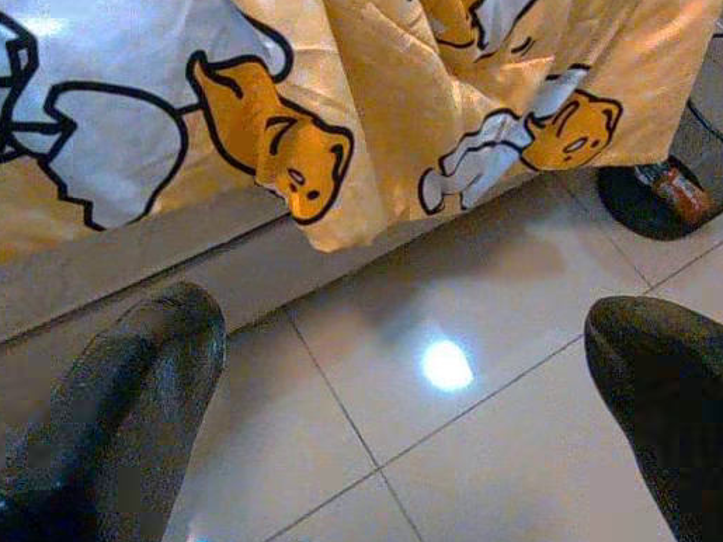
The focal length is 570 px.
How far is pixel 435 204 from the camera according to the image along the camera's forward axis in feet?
1.95

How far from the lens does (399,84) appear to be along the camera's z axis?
413 millimetres

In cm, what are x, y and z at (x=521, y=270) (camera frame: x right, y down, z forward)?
(24.4, -0.1, 86.7)

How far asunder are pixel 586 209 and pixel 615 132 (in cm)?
28.3

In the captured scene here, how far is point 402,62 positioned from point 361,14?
0.05 metres

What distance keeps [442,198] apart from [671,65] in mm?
288

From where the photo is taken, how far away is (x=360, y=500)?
0.71 metres

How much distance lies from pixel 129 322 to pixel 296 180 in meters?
0.33

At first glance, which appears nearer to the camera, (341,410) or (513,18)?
(513,18)

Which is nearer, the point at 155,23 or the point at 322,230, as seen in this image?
the point at 155,23

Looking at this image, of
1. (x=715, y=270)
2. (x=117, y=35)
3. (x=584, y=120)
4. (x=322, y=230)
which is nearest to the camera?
(x=117, y=35)

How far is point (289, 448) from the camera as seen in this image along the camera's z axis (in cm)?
72.4

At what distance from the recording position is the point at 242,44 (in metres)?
0.34

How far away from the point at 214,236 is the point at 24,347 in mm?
187

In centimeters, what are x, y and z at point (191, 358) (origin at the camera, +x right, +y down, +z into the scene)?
(-2.6, 1.3, 8.7)

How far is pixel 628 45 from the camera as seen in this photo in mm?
586

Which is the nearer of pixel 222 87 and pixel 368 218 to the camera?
pixel 222 87

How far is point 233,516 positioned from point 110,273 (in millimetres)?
369

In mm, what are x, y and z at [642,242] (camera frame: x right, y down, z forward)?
(449, -46, 905)

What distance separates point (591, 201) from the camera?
3.036ft

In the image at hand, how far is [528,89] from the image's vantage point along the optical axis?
0.53 m

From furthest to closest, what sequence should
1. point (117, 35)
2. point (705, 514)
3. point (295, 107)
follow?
point (295, 107) > point (117, 35) > point (705, 514)

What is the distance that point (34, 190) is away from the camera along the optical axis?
0.34m
